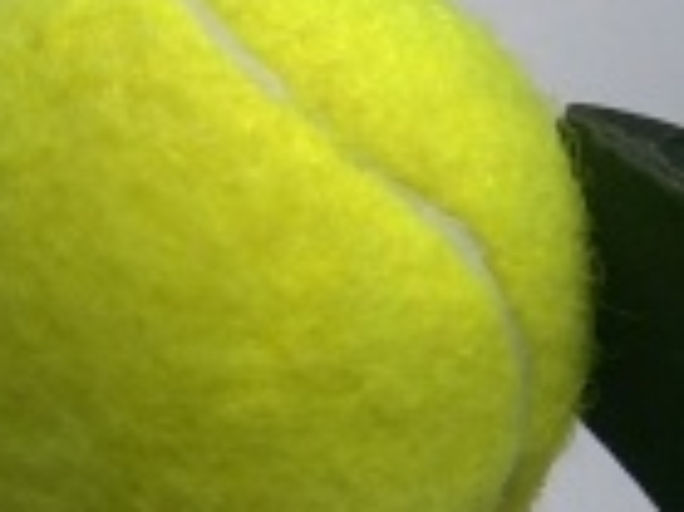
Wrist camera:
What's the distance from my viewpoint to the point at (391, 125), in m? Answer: Roughly 0.069 m.
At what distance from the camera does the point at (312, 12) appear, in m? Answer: Roughly 0.070 m.
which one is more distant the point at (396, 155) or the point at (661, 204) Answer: The point at (661, 204).
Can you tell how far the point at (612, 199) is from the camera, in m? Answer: Roughly 0.100 m.
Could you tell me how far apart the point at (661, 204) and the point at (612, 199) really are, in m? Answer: Roughly 0.006 m.
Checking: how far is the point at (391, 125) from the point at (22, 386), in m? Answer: Roughly 0.028 m.
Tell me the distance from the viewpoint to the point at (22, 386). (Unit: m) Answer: Roughly 0.065 m.
